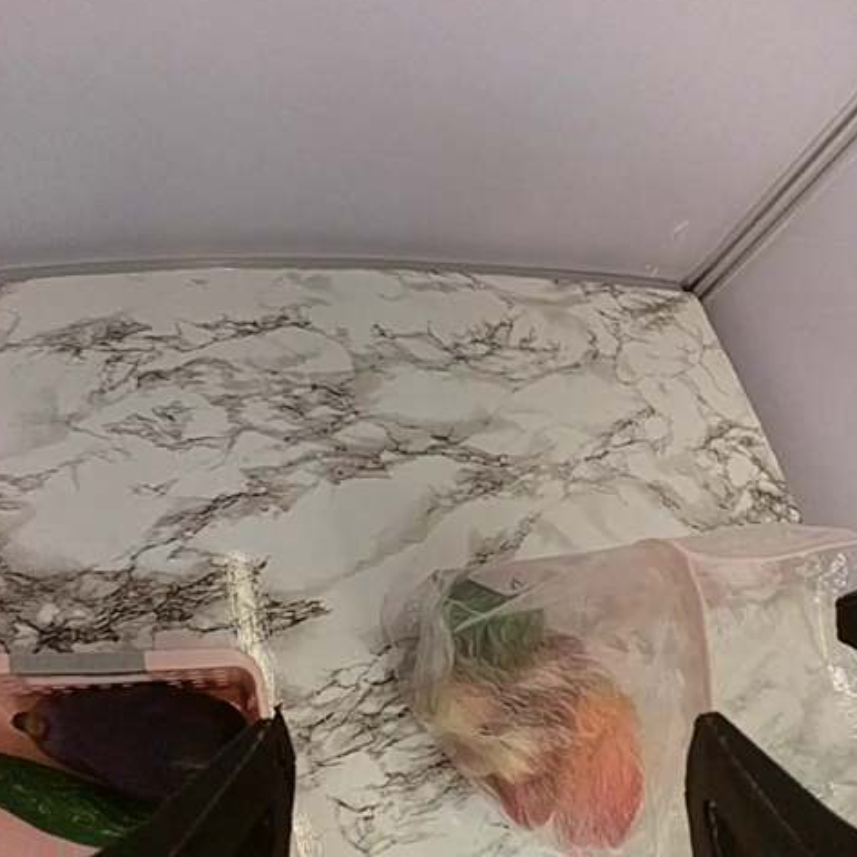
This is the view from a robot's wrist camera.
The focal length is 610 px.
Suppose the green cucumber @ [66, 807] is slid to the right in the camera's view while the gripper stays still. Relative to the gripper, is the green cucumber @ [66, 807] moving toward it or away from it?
toward it
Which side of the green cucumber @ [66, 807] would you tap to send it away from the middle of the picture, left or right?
right
